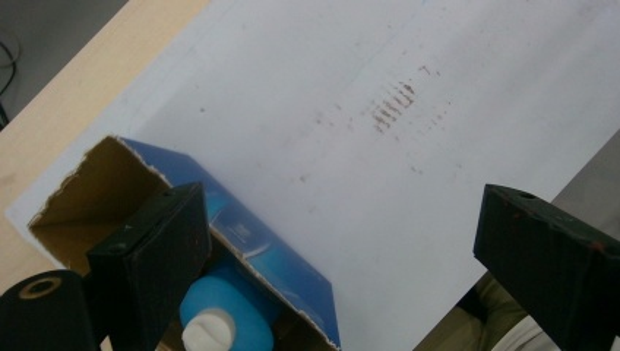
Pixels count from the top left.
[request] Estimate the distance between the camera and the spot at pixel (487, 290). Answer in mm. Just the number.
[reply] 602
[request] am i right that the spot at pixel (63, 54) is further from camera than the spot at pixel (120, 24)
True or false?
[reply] True.
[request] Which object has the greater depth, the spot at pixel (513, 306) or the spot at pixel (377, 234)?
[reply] spot at pixel (513, 306)
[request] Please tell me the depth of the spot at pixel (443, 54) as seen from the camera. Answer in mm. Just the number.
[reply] 435
